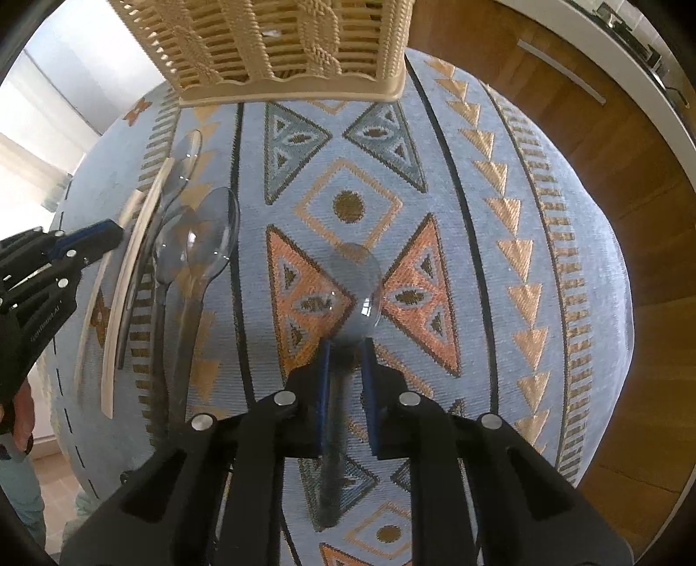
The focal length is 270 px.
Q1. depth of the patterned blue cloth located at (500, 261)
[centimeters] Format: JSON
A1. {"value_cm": 14.5}

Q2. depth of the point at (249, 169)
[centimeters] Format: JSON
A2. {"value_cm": 15.7}

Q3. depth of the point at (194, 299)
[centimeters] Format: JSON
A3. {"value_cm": 14.6}

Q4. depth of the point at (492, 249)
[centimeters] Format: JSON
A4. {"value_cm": 14.7}

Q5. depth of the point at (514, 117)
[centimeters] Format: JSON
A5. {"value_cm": 16.0}

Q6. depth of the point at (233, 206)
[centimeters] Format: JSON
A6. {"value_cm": 15.2}

